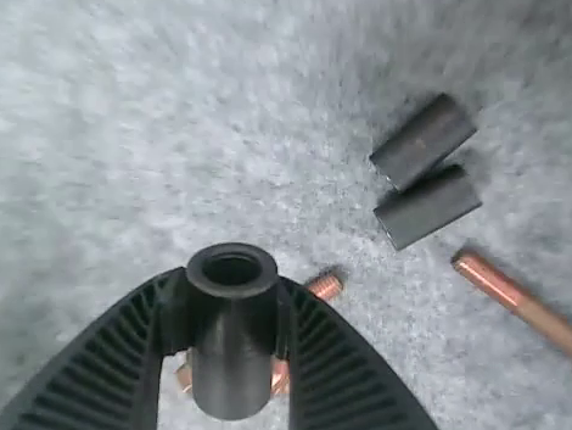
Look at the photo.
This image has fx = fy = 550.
Q1. Of the sleeve at (231, 359) and the point at (317, 369), which one is farther from the camera?
[A] the sleeve at (231, 359)
[B] the point at (317, 369)
A1. A

Q2. In this image, is the point at (505, 48) over 20 inches away from the camera?
[A] Yes
[B] No
A2. B

Q3. I want to know how far the point at (317, 369) is from the sleeve at (231, 359).
A3. 1.1 inches.

Q4. At what distance from the camera does the point at (284, 73) appear?
[A] 7.8 inches
[B] 15.5 inches
A4. A

Q5. The point at (52, 348) from the point at (505, 48), distance?
[A] 5.5 inches
[B] 8.4 inches
A5. B

Q6. Find the distance between the point at (52, 348) and the camera.
[A] 15.9 inches
[B] 9.1 inches
A6. B

